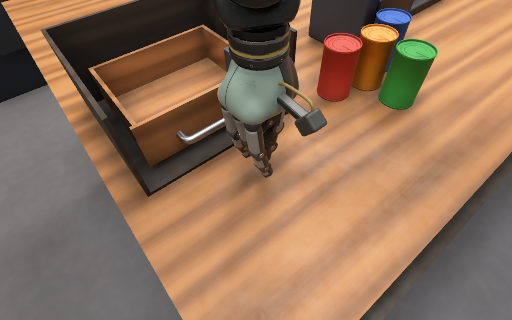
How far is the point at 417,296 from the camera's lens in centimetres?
100.3

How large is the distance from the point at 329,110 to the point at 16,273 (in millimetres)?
1296

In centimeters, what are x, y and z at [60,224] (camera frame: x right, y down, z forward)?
(-82.4, 27.2, 122.5)

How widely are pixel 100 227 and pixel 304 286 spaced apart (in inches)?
44.54

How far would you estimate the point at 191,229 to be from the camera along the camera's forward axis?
384 mm

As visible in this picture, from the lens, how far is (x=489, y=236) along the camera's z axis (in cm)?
113.0

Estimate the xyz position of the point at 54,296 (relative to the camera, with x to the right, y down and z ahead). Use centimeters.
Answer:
(-72.3, 49.0, 104.2)

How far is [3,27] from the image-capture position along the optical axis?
1528 mm

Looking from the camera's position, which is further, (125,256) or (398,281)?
(125,256)

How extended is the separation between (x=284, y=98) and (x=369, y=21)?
39.5cm

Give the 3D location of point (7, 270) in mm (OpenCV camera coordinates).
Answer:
(-947, 421, 1108)

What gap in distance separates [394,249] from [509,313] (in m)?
0.984

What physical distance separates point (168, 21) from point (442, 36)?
0.608 metres

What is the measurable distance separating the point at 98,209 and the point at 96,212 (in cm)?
1.5

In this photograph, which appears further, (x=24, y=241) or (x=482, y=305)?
(x=24, y=241)

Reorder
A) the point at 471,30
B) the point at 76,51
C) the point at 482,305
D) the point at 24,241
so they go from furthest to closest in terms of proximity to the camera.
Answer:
the point at 24,241 > the point at 482,305 > the point at 471,30 > the point at 76,51

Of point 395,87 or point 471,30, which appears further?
point 471,30

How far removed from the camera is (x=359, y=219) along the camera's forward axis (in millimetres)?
385

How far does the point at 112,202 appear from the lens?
1286 mm

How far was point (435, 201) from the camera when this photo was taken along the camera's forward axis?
398mm

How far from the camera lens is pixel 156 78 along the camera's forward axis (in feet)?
1.817

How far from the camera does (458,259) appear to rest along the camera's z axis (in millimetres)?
1078

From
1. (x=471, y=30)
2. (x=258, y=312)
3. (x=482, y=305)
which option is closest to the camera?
(x=258, y=312)
